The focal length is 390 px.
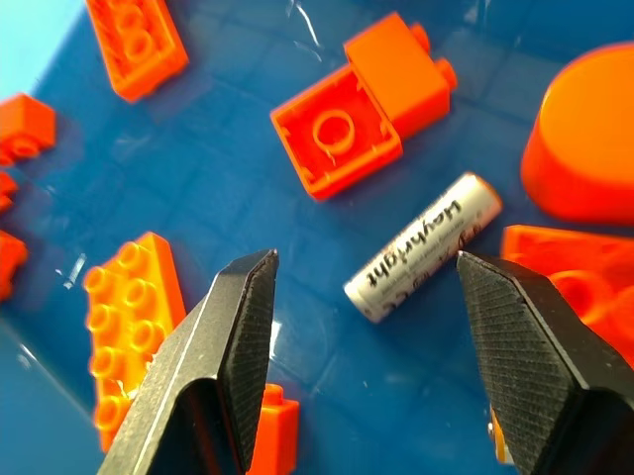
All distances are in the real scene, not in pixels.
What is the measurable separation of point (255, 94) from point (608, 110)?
0.368 feet

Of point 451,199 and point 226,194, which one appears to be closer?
point 451,199

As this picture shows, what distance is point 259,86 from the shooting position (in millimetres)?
150

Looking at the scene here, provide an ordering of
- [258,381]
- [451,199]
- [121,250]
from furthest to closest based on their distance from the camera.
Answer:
[121,250]
[451,199]
[258,381]

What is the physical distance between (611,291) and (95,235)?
174mm

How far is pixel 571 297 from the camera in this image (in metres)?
0.093

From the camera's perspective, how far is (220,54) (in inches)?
6.27

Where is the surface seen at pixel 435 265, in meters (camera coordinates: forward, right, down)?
(0.111, 0.035, 0.008)

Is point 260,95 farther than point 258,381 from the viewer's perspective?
Yes

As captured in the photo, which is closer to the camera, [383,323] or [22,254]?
[383,323]

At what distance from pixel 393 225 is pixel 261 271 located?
52mm

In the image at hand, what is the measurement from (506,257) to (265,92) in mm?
102

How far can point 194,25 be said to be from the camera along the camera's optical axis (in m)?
0.167

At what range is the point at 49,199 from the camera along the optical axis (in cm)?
17.2

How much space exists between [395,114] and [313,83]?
4.0 cm

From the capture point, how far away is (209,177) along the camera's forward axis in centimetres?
14.6

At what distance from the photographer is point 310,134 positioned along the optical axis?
0.434ft

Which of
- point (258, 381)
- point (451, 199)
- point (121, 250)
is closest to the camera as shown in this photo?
point (258, 381)

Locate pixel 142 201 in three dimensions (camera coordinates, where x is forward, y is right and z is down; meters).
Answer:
(0.154, -0.067, -0.014)

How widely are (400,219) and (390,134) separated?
0.087 feet

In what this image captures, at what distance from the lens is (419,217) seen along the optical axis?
11.4cm

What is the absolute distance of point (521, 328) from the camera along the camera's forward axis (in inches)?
2.81

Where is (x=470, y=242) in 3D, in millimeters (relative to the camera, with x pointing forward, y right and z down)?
(114, 46, 2)
